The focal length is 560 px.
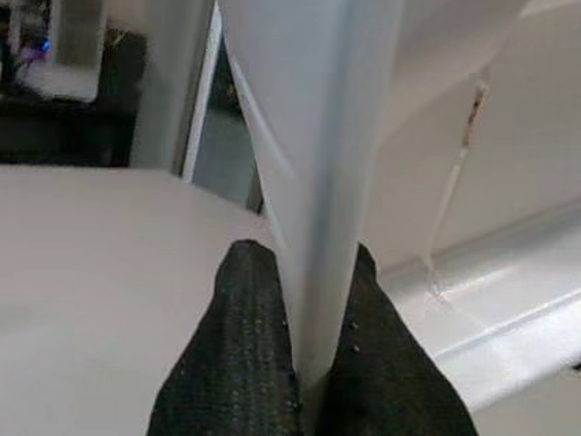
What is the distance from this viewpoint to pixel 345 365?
6.2 cm

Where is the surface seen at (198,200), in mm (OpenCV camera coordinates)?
(-167, -30, 974)

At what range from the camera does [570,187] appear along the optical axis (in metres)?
0.207

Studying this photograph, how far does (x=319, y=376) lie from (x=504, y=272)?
14.8 cm

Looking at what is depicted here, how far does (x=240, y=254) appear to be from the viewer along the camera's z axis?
81 millimetres

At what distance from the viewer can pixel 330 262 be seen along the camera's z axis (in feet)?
0.202

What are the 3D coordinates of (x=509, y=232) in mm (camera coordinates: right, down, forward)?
(76, 5, 199)

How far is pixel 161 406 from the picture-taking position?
6.1 cm

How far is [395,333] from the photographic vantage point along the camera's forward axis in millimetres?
66

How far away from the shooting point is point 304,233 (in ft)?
0.203

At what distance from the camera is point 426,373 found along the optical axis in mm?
63

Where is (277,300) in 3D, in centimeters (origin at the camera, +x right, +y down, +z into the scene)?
(-0.2, 1.1, 7.0)

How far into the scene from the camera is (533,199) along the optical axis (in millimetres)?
198
